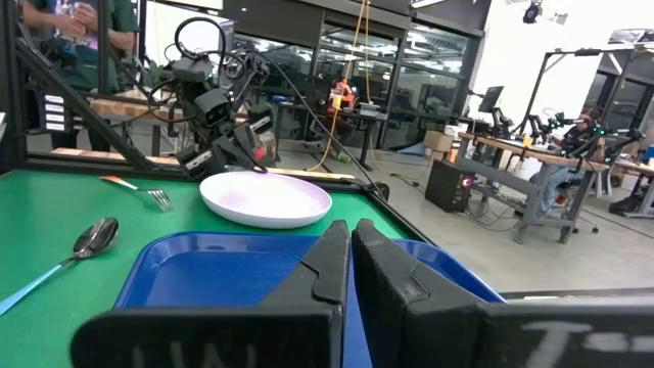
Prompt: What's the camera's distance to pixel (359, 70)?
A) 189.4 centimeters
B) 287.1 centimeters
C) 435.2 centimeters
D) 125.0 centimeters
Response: C

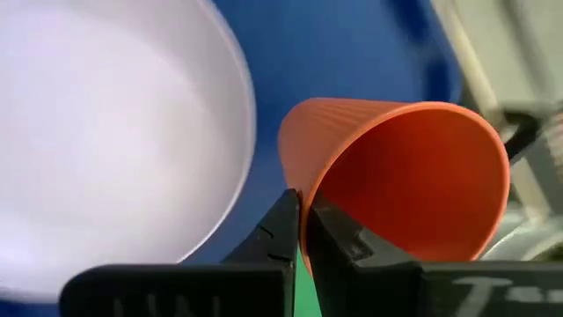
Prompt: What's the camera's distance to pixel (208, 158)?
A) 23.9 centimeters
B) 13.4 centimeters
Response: A

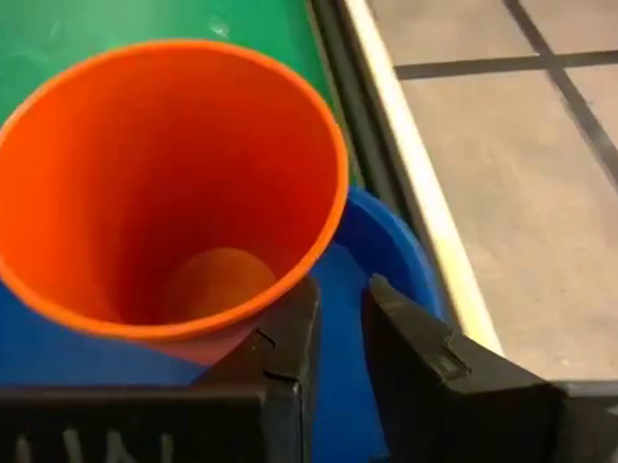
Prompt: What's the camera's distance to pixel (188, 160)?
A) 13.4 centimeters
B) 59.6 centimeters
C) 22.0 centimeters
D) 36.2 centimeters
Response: A

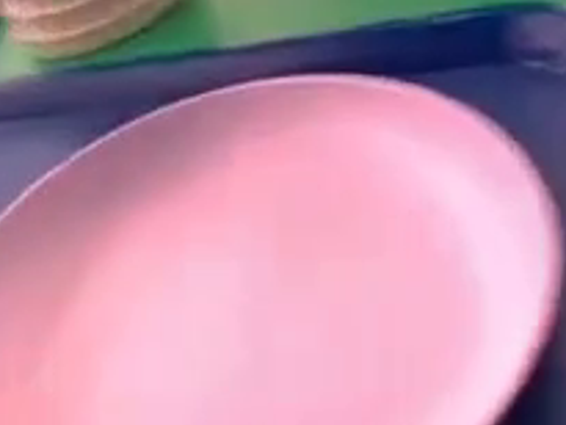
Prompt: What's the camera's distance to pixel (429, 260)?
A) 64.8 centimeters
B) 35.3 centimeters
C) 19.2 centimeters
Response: B

